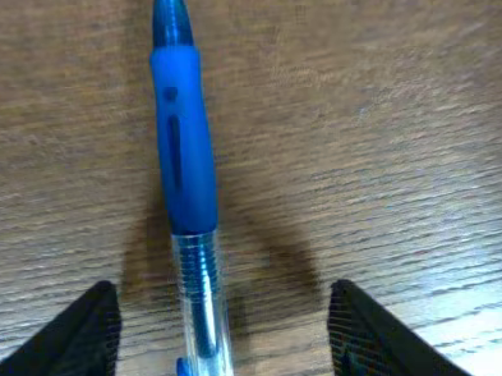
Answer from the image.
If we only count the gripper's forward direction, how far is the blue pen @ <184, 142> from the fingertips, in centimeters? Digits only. 1.4
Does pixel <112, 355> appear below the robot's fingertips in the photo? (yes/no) Yes.
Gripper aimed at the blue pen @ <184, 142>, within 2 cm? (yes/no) No.
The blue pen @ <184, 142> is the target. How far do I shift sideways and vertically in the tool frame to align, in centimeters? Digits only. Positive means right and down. [-0.9, -3.4]
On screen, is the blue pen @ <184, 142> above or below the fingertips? Above.
